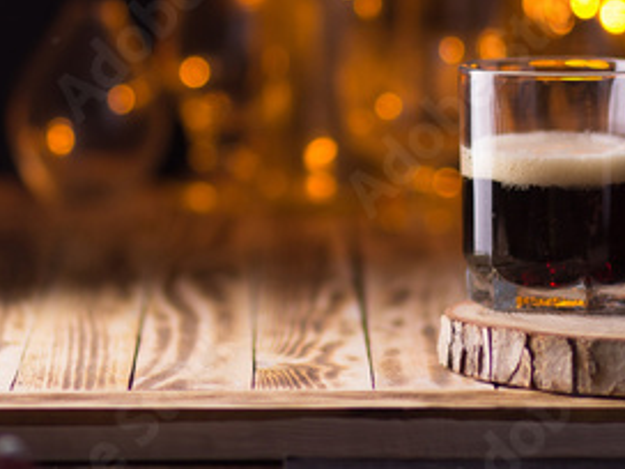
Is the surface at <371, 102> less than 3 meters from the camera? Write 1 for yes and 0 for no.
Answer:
1
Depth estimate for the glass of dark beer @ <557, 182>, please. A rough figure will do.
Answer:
It's about 1.1 meters away.
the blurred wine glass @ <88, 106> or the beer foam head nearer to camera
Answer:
The beer foam head, by the look of it.
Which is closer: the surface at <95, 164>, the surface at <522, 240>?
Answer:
The surface at <522, 240>, it seems.
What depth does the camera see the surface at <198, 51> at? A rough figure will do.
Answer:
Roughly 1.6 meters from the viewpoint.
